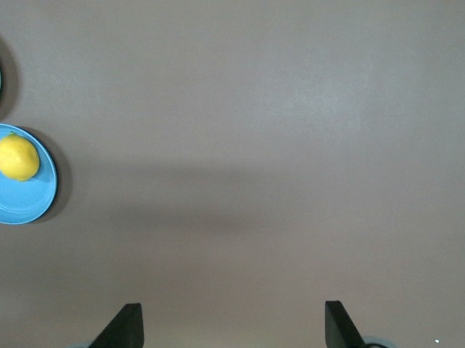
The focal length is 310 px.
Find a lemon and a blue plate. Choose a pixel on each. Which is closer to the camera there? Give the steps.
Lemon: at (17, 154), depth ~ 55.4 cm
Blue plate: at (22, 200), depth ~ 61.7 cm
Compare the depths: 55.4 < 61.7
Answer: lemon
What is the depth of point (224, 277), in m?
0.645
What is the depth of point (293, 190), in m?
0.602
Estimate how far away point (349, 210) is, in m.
0.604
